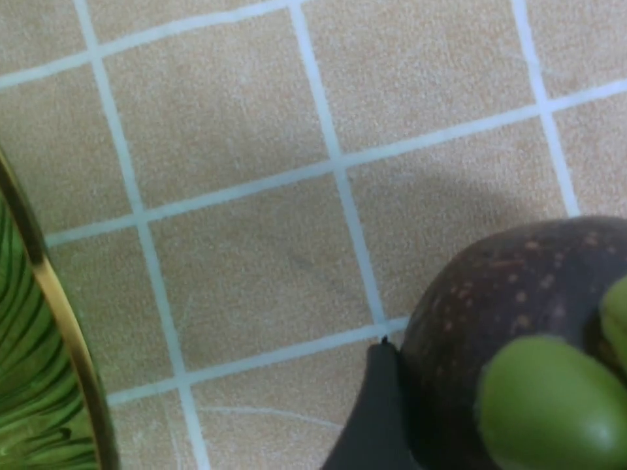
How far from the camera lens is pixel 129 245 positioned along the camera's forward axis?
0.151 meters

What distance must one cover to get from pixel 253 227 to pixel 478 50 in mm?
70

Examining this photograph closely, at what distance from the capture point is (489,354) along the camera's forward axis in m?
0.087

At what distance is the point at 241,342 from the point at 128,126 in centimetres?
6.1

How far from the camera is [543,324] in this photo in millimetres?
85

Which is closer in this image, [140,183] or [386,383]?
[386,383]

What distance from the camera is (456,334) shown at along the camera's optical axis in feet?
0.305

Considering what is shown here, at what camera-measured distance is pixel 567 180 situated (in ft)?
0.466

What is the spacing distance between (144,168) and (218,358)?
0.169ft

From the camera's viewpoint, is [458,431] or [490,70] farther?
[490,70]

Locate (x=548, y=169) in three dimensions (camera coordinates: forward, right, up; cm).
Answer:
(14.2, 5.7, 1.6)

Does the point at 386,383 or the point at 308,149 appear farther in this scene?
the point at 308,149

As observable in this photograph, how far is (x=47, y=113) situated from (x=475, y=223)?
0.111m

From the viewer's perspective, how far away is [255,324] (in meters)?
0.147

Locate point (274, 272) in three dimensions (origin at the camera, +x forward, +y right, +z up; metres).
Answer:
(0.147, -0.010, -0.009)

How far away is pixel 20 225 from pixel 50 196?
0.044m

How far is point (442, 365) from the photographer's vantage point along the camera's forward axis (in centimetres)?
9.3

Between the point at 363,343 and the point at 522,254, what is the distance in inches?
2.37

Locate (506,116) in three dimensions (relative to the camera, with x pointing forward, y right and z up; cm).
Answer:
(14.4, 4.7, 2.9)

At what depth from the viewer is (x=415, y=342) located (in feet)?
0.339

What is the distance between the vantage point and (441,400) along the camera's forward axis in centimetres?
9.2
